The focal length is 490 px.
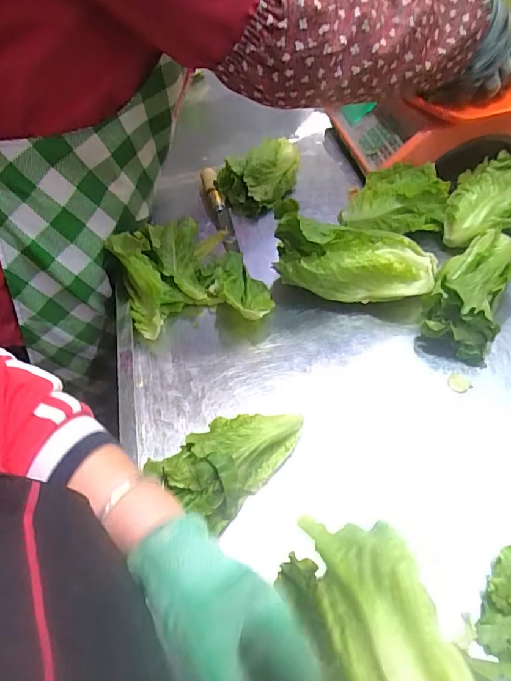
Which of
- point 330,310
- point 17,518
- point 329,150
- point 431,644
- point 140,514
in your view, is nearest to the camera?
point 17,518

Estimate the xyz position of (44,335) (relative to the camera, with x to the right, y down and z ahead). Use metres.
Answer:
(-0.285, -0.006, 0.654)

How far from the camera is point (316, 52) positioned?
415mm

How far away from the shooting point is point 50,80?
17.74 inches

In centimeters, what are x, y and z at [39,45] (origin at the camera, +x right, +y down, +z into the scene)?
(-18.7, -25.5, 42.1)

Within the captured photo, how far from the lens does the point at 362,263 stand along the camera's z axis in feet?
1.858

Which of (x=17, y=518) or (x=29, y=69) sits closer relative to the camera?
(x=17, y=518)

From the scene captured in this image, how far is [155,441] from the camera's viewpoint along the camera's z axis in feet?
1.714

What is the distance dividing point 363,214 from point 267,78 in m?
0.271

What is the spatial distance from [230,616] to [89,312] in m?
0.483

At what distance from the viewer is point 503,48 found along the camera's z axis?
590 mm

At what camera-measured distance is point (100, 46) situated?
429 millimetres

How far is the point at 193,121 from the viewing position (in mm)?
989

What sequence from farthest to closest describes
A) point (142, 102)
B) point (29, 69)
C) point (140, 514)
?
1. point (142, 102)
2. point (29, 69)
3. point (140, 514)

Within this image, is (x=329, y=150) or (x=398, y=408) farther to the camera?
(x=329, y=150)

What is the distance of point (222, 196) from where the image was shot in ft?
2.439

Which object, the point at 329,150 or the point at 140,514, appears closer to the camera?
the point at 140,514

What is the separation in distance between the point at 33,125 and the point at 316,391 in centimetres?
40.9

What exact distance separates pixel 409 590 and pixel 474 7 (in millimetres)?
532

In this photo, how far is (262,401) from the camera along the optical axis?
1.795 feet

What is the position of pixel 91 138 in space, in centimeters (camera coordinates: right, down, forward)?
(-17.7, -21.8, 52.4)

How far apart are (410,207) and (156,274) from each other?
344 mm

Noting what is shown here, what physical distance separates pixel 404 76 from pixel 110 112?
0.302m
